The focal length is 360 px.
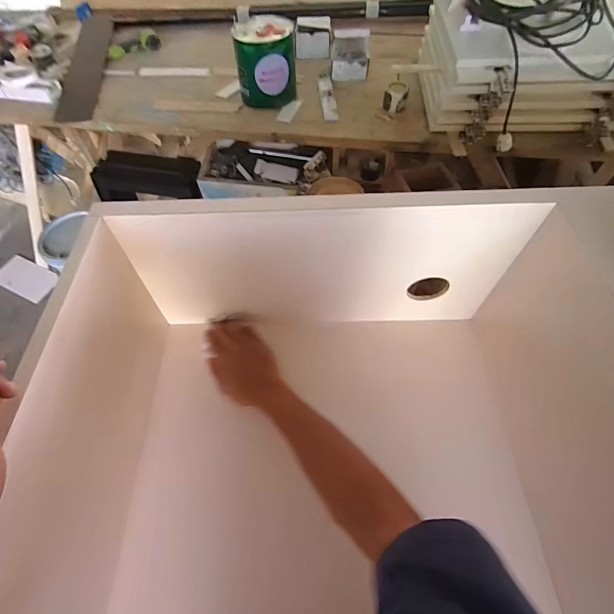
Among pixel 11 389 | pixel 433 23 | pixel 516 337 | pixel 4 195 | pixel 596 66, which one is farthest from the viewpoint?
pixel 4 195

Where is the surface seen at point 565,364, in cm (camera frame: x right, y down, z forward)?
(30.4, 6.7, 45.8)

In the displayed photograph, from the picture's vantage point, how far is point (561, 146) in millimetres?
1127

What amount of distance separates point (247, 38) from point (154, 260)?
780 millimetres

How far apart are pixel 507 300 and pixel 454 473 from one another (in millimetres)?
279

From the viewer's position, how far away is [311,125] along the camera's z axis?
110.3 cm

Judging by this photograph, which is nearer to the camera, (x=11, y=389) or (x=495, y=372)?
(x=11, y=389)

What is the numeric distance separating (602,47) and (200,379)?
3.985 feet

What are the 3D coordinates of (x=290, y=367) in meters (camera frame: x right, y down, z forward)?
(-0.039, 0.124, 0.753)

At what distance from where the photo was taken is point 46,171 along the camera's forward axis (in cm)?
177.9

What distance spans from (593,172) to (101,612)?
1.799m

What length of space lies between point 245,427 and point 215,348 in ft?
0.598

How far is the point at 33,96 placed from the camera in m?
1.151

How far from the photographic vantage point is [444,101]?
0.991 m

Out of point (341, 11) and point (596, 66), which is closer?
point (596, 66)

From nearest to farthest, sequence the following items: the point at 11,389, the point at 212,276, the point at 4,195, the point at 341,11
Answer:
the point at 11,389 < the point at 212,276 < the point at 341,11 < the point at 4,195

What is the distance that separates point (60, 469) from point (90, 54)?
1.510 metres

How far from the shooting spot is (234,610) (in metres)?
0.591

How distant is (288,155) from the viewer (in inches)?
50.32

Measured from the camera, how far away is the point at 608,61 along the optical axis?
903 mm

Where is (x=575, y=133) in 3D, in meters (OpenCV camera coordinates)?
(0.761, -0.499, 1.075)

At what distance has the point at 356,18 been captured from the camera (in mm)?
1441

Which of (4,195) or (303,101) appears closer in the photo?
(303,101)
